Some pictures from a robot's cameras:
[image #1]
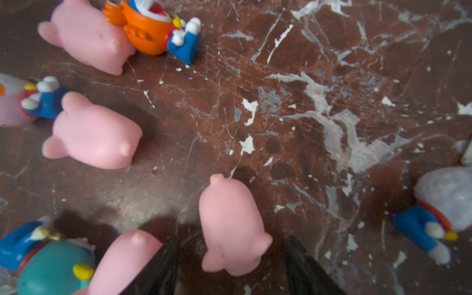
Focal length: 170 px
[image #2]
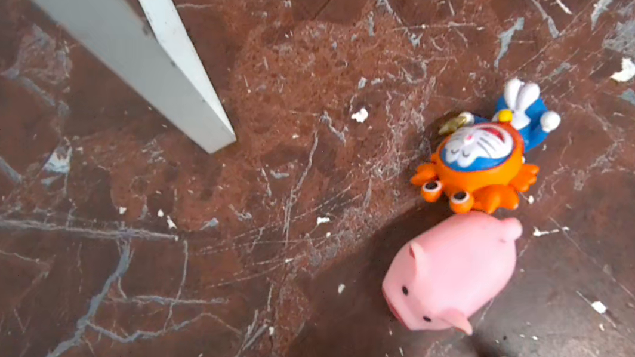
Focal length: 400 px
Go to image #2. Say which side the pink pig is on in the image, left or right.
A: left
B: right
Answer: B: right
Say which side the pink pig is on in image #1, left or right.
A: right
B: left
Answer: B: left
